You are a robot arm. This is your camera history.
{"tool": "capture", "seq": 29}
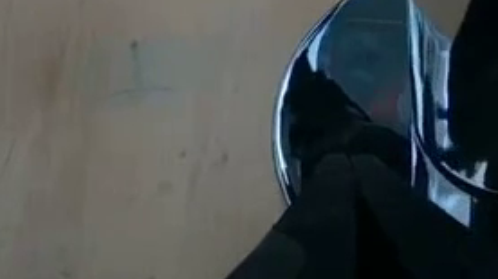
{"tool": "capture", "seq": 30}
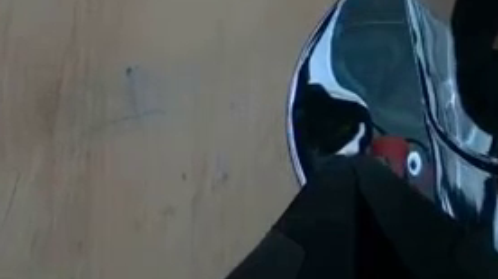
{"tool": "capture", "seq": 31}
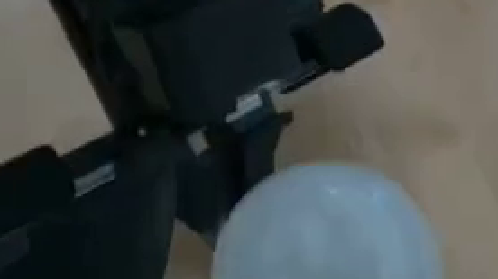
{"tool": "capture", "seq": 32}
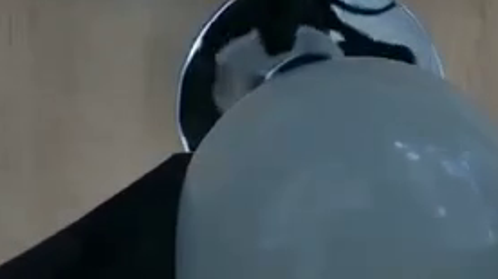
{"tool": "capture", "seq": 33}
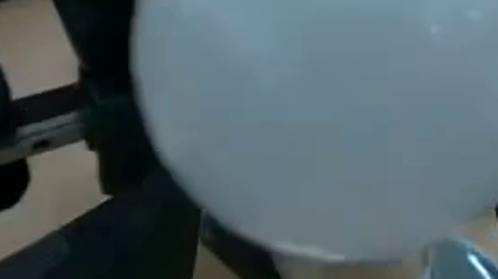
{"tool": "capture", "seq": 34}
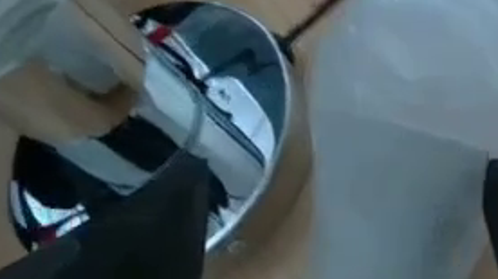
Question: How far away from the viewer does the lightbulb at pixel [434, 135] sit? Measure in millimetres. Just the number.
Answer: 127

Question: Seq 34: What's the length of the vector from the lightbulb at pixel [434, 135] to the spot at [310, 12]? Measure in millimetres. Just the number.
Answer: 88

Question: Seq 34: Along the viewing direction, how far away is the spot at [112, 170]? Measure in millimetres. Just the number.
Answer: 167

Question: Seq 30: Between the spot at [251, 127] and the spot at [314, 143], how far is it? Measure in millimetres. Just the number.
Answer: 22

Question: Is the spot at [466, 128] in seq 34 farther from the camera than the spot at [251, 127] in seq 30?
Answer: no

